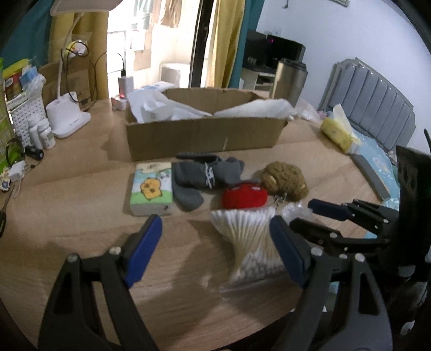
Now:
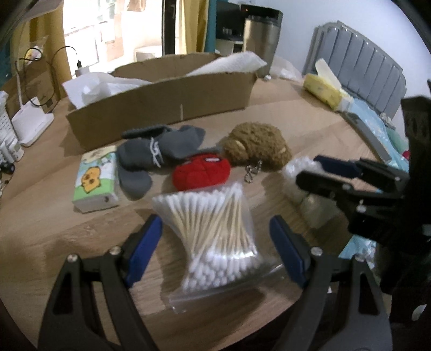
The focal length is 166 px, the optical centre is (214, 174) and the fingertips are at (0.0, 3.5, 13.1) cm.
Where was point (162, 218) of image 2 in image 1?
[217, 227]
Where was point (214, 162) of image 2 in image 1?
[257, 190]
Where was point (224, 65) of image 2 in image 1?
[262, 108]
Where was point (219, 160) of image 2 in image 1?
[260, 189]
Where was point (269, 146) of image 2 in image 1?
[293, 182]
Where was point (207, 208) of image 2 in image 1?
[254, 223]
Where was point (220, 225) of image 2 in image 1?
[261, 235]
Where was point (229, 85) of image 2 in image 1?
[266, 128]
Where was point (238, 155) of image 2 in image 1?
[271, 187]
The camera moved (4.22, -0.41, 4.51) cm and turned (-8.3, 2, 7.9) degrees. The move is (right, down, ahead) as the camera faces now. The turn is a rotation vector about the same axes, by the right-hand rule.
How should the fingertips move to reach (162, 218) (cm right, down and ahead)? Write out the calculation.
Match in image 1: (217, 227)
Lens distortion: too large to triangulate
Estimated depth ≈ 11.8 cm
Right of the camera ≈ -4.0 cm
Down from the camera ≈ 3.3 cm
Offset = (right, down, depth) - fingertips = (-4.0, 3.3, 11.8) - (0.0, 3.5, 13.1) = (-4.0, -0.2, -1.3) cm
If I closed now, would that point be between the fingertips? maybe
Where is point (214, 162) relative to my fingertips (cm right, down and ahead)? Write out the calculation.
Match in image 1: (257, 190)
Lens distortion: small
With the camera's turn undone = (257, 190) rotated by (8.3, -2, -7.9) degrees = (251, 160)
Shift in x = 251 - 214 = 37 px
Pixels from centre = 251 - 214 = 37 px
Depth = (focal length × move right - pixels from centre × move ahead) / shift = (166 × 4.22 - 37 × 4.51) / 37 = (700.52 - 166.87) / 37 = 533.65 / 37 = 14.4 cm
Right of the camera = (x - centre x) × depth / focal length = (214 - 214) × 14.4 / 166 = 0.0 cm
Down from the camera = (y - centre y) × depth / focal length = (162 - 174) × 14.4 / 166 = -1.0 cm
Offset = (right, down, depth) - fingertips = (0.0, -1.0, 14.4) - (0.0, 3.5, 13.1) = (0.0, -4.5, 1.3) cm
If I closed now, would that point be between the fingertips? no
